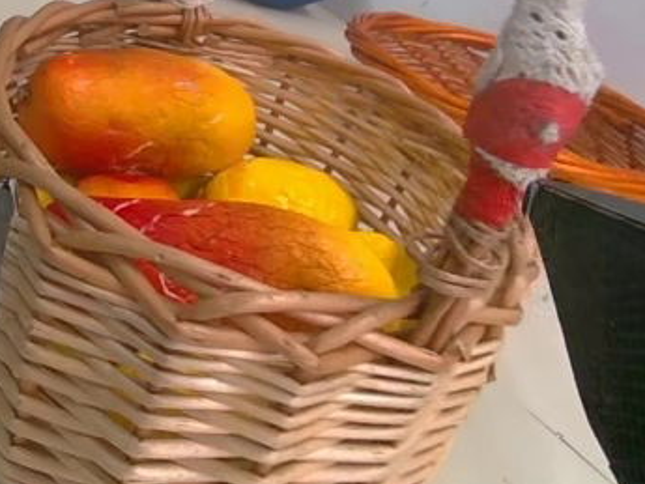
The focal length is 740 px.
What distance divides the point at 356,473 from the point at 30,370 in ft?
0.29

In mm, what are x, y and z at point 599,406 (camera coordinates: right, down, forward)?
(30, 18, 89)

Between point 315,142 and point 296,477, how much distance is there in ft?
0.59

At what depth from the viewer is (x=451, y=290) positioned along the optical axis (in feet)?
0.57

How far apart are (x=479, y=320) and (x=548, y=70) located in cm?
6.4

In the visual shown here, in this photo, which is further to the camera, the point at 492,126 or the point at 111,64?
the point at 111,64

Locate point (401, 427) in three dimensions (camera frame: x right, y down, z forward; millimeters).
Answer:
(19, 46, 196)

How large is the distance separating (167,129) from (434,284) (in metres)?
0.14

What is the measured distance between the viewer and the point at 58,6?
0.826 ft

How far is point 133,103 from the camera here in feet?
0.85

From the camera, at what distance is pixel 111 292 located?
16.2 centimetres

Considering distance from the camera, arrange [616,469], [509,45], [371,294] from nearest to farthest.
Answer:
[616,469] → [509,45] → [371,294]

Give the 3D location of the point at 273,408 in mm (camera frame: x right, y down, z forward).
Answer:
(-11, 38, 174)

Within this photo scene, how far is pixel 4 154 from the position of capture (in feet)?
0.58

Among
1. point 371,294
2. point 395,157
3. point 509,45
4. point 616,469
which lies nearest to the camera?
point 616,469

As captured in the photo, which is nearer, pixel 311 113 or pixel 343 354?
pixel 343 354

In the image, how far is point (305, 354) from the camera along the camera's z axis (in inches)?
6.45

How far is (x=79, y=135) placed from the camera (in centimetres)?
25.2

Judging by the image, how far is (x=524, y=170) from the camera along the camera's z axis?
0.17 m

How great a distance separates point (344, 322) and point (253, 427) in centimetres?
3.4

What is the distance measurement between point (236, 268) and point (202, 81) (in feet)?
0.34

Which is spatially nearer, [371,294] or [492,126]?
[492,126]

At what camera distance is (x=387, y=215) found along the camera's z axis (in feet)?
1.08
